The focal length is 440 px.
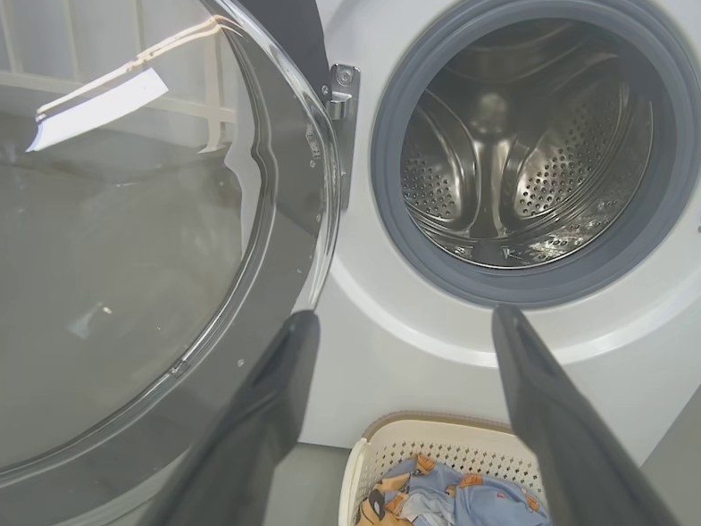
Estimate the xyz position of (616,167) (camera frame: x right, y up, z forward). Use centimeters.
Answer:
(26.4, 9.6, 41.0)

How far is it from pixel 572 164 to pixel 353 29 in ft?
0.807

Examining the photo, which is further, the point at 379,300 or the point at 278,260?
the point at 379,300

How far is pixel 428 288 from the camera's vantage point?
50.0 cm

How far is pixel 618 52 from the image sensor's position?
34.5 centimetres

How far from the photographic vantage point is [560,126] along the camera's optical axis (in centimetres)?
39.8

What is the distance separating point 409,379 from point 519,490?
0.201 meters

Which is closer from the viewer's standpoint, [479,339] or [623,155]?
[623,155]

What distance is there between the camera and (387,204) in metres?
0.447

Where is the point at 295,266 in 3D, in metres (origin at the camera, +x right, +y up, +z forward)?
(-0.039, -0.002, 0.328)

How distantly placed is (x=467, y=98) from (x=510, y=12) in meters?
0.080

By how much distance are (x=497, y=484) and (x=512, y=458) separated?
0.036 meters

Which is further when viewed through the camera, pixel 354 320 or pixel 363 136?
pixel 354 320

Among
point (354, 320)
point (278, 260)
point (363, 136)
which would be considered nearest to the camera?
point (278, 260)

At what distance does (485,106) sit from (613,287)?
0.255 meters

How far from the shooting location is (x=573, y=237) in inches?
17.95

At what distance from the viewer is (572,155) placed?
413 mm

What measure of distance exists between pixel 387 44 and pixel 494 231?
0.218m

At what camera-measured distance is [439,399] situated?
1.846ft

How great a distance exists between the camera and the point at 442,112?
0.401 m

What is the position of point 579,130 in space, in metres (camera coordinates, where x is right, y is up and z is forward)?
(0.218, 0.127, 0.397)

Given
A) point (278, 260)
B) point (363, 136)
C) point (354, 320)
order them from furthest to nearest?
point (354, 320), point (363, 136), point (278, 260)

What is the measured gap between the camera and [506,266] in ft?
1.580
